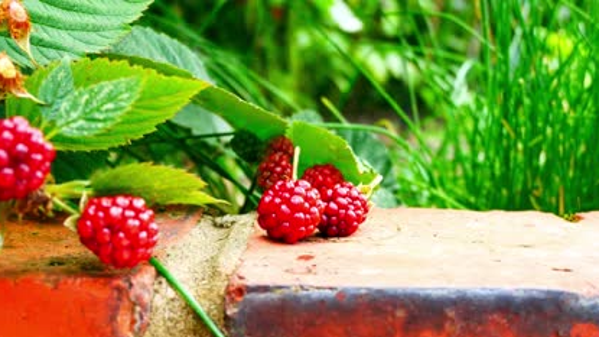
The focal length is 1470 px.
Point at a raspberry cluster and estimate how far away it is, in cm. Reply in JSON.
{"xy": [312, 206], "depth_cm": 36.6}
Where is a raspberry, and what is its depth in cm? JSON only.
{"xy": [5, 159], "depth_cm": 30.3}
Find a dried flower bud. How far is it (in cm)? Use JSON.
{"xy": [3, 73], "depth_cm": 32.4}
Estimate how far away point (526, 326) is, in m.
0.330
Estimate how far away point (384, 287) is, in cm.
33.0
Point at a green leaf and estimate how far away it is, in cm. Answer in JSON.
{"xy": [111, 83], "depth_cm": 32.6}
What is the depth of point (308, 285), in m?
0.331
